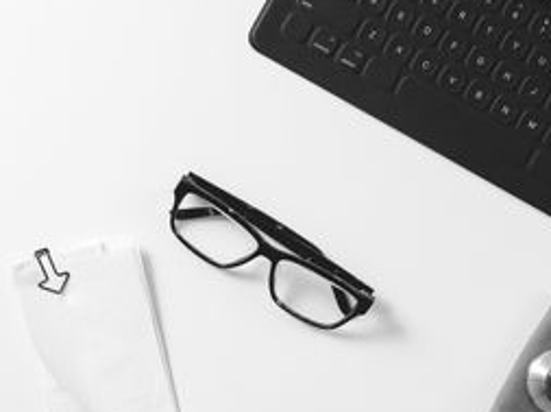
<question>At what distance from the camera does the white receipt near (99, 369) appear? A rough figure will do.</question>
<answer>around 1076 mm</answer>
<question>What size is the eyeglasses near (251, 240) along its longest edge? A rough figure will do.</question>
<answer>around 140 mm</answer>
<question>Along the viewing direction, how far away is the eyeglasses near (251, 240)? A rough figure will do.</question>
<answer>around 1088 mm</answer>
